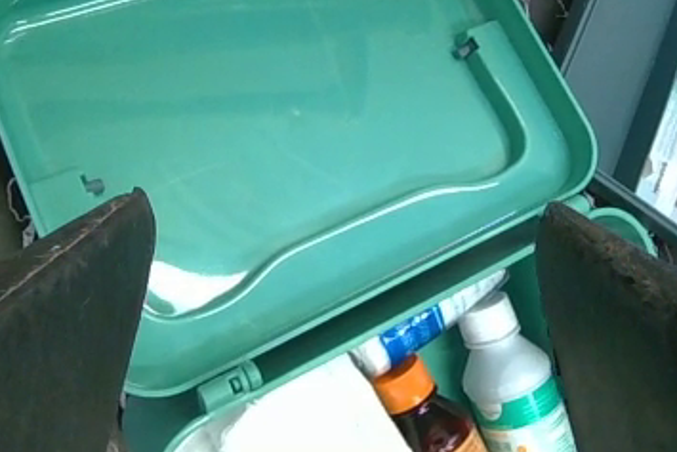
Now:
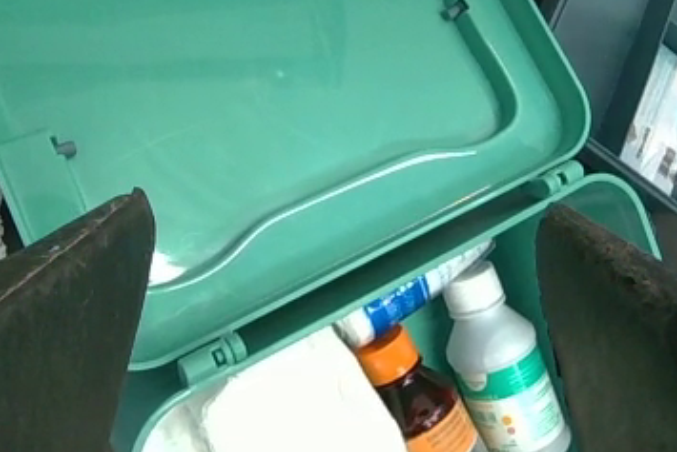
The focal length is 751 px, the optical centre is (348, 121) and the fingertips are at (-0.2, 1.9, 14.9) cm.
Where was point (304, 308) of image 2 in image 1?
[320, 336]
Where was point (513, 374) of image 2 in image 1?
[528, 404]
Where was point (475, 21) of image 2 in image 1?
[485, 60]
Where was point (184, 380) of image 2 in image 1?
[202, 406]
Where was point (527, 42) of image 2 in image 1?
[536, 80]
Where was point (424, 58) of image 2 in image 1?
[436, 95]
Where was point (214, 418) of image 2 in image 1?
[232, 443]
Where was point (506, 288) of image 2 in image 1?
[520, 319]
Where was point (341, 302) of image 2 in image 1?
[356, 331]
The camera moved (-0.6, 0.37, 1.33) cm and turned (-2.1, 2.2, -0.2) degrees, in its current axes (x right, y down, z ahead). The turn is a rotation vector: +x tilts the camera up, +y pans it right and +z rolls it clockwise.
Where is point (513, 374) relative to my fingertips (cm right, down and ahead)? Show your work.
Match in image 1: (528, 404)
Lens distortion: small
Without the rotation = (528, 404) rotated by (2.1, -2.2, 0.2) degrees = (495, 371)
Parallax in x = 495 - 513 = -18 px
Pixels from centre = 495 - 348 = 147 px
Depth = (focal length * move right - pixels from centre * move ahead) / parallax = (751 * (-0.6) - 147 * 1.33) / (-18) = (-450.6 - 195.51) / (-18) = -646.11 / (-18) = 35.9 cm
Right of the camera ~ 8.0 cm
Down from the camera ~ 12.2 cm
From the fingertips = (right, down, depth) - fingertips = (8.0, 12.2, 35.9) - (-0.2, 1.9, 14.9) = (8.2, 10.3, 21.0) cm
Between the fingers? no
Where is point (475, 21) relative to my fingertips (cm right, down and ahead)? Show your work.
Match in image 1: (485, 60)
Lens distortion: small
Without the rotation = (485, 60) rotated by (2.1, -2.2, 0.2) degrees = (456, 33)
Parallax in x = 456 - 475 = -19 px
Pixels from centre = 456 - 348 = 108 px
Depth = (focal length * move right - pixels from centre * move ahead) / parallax = (751 * (-0.6) - 108 * 1.33) / (-19) = (-450.6 - 143.64) / (-19) = -594.24 / (-19) = 31.3 cm
Right of the camera = (x - centre x) * depth / focal length = (475 - 348) * 31.3 / 751 = 5.3 cm
Down from the camera = (y - centre y) * depth / focal length = (21 - 121) * 31.3 / 751 = -4.2 cm
From the fingertips = (right, down, depth) - fingertips = (5.3, -4.2, 31.3) - (-0.2, 1.9, 14.9) = (5.5, -6.1, 16.4) cm
Between the fingers? no
